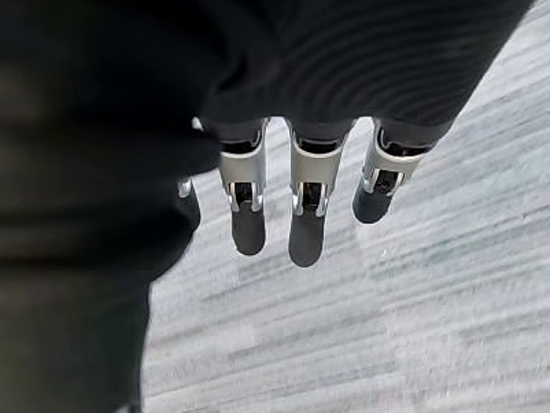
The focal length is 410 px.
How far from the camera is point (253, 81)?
0.066 m

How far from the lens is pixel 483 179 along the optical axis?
20.55 inches

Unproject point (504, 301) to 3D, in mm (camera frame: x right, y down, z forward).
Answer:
(277, 114, 489)

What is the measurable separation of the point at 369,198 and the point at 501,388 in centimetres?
45.3

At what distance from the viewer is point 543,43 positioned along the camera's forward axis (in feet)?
1.706

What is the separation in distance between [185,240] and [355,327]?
53.7 centimetres

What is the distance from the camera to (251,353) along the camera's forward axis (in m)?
0.621

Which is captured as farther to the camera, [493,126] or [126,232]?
[493,126]

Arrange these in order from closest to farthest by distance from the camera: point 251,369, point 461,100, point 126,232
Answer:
point 126,232 → point 461,100 → point 251,369

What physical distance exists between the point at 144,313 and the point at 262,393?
1.975 feet

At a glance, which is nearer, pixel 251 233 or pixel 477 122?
pixel 251 233

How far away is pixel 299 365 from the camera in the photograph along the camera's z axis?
584 mm

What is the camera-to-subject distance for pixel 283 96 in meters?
0.072

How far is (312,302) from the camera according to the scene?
0.591 m

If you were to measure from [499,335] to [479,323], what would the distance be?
0.026 metres

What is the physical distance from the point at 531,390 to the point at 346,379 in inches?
8.78

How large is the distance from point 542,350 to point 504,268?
10.4 centimetres

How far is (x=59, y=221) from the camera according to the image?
48 millimetres

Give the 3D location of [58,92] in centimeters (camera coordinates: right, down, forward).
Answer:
(-2.1, -1.1, 4.2)

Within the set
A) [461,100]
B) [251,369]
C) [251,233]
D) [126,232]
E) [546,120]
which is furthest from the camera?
[251,369]

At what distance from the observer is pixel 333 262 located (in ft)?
1.927

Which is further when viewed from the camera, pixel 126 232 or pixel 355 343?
pixel 355 343

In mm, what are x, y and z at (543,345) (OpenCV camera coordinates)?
(314, 161, 464)
